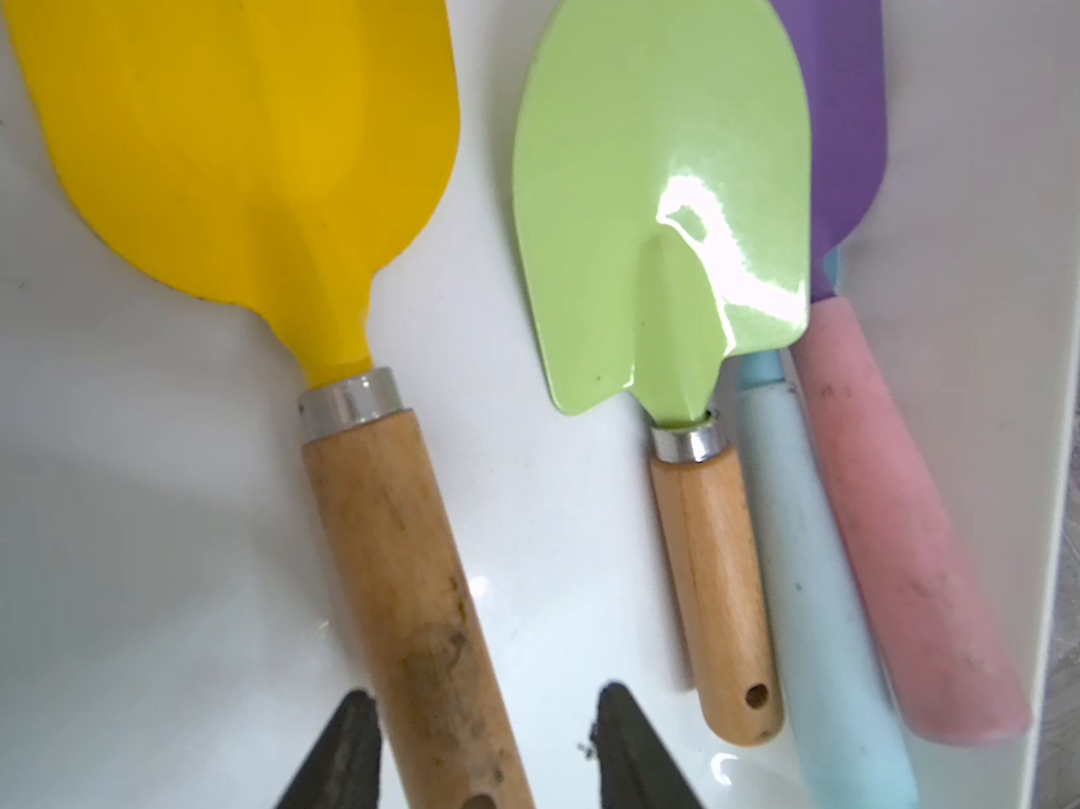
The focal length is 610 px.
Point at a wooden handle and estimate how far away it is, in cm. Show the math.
Position in the image: (372, 479)
Edges: (371, 677), (484, 643)
Span in pixels = √((484 - 371)² + (677 - 643)²) = 118 px
Physical span ≈ 2.0 cm
Distance = focal length × physical span / span in pixels = 610 × 2.0 / 118 = 10.3 cm
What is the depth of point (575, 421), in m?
0.153
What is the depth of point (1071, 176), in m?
0.145
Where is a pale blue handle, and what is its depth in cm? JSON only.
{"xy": [846, 725], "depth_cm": 14.9}
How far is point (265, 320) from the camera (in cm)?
11.5
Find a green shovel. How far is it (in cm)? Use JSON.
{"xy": [664, 145], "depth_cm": 13.5}
